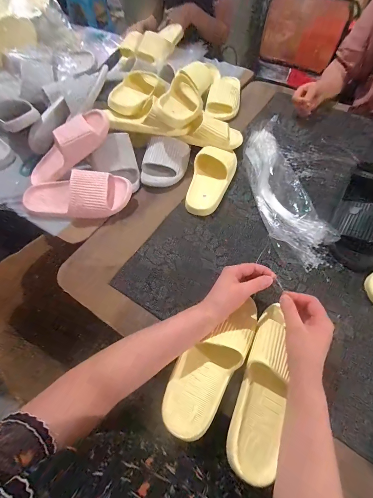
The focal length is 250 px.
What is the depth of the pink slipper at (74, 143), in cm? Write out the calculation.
Edges: (30, 182), (106, 115)
Real span across the view ≈ 24.9 cm
Apparent span = √((106 − 30)² + (182 − 115)²) = 101 px
Depth = focal length × real span / apparent span = 250 × 24.9 / 101 = 61.6 cm
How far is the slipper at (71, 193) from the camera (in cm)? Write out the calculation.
Edges: (27, 188), (129, 200)
Real span across the view ≈ 24.6 cm
Apparent span = √((129 − 27)² + (200 − 188)²) = 103 px
Depth = focal length × real span / apparent span = 250 × 24.6 / 103 = 59.7 cm
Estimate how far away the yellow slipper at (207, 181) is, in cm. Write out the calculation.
Edges: (218, 148), (200, 216)
Real span across the view ≈ 18.1 cm
Apparent span = √((218 − 200)² + (216 − 148)²) = 70 px
Depth = focal length × real span / apparent span = 250 × 18.1 / 70 = 64.6 cm
